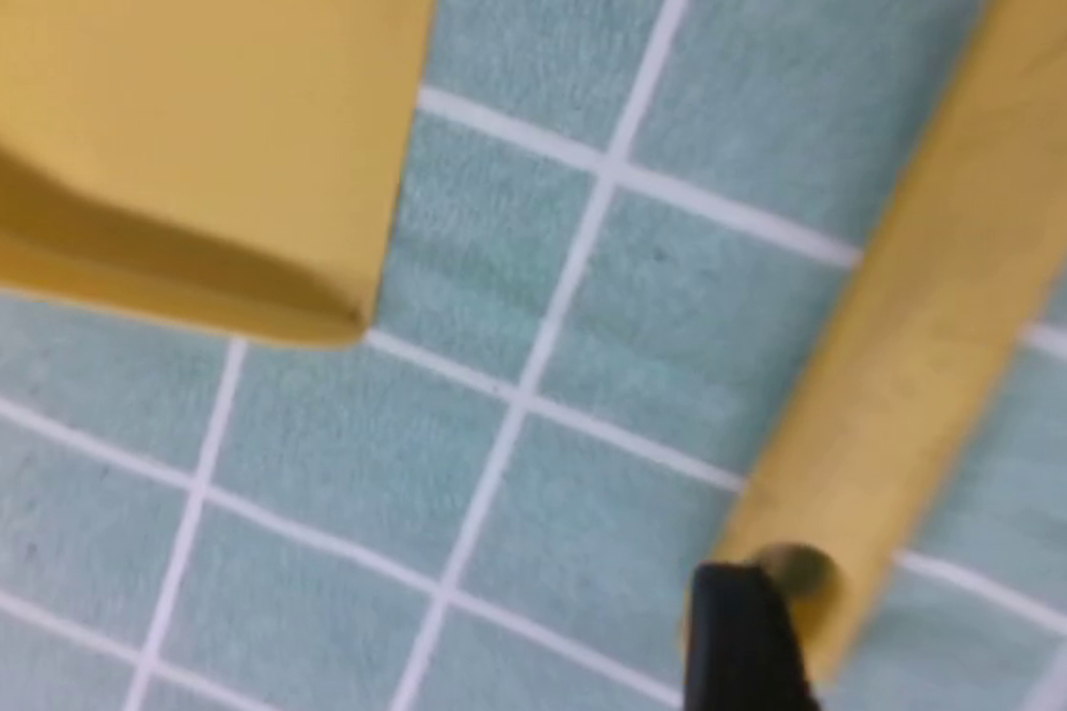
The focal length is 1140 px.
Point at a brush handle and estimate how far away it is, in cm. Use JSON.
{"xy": [927, 320], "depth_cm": 15.1}
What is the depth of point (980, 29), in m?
0.144
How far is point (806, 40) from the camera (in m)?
0.160
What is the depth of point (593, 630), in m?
0.198
